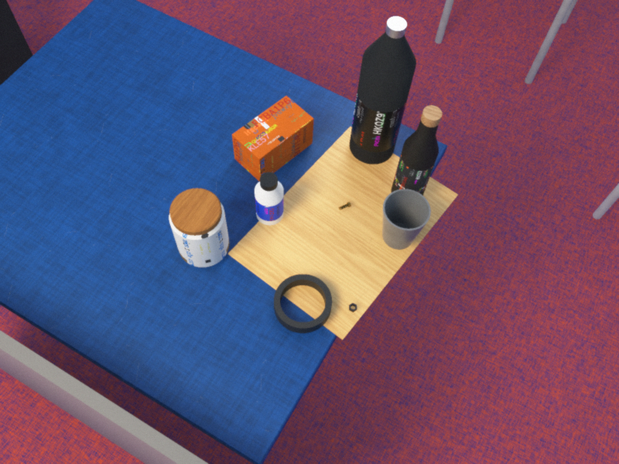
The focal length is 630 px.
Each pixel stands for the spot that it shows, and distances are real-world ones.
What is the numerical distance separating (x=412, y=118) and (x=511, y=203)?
46.8 centimetres

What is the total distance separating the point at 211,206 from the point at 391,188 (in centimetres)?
35.4

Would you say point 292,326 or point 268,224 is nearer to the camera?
point 292,326

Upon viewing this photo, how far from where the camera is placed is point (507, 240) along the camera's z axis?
2061 mm

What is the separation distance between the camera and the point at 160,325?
40.97 inches

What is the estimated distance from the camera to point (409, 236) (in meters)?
1.063

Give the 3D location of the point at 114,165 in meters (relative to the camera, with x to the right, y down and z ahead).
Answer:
(-0.367, -0.125, 1.188)

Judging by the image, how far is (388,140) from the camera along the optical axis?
3.777 feet

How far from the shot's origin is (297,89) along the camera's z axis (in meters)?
1.294

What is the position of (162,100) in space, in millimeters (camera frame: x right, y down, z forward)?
(-295, -265, 1268)

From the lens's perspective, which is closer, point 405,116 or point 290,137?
point 290,137

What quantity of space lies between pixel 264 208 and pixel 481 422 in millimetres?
1061

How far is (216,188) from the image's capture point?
1.173 m

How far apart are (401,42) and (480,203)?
124.5cm

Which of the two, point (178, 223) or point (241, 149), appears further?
point (241, 149)

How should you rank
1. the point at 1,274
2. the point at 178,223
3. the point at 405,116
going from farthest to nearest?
the point at 405,116
the point at 1,274
the point at 178,223

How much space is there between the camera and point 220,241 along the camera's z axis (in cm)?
104.6

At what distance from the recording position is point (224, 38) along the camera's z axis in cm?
244.6

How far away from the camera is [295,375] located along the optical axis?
1.009m

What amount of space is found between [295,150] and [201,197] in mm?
253

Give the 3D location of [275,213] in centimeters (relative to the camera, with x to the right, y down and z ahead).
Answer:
(-6.0, -3.2, 110.6)

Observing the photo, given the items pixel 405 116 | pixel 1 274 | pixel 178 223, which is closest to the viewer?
pixel 178 223

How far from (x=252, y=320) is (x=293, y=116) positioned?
1.257ft
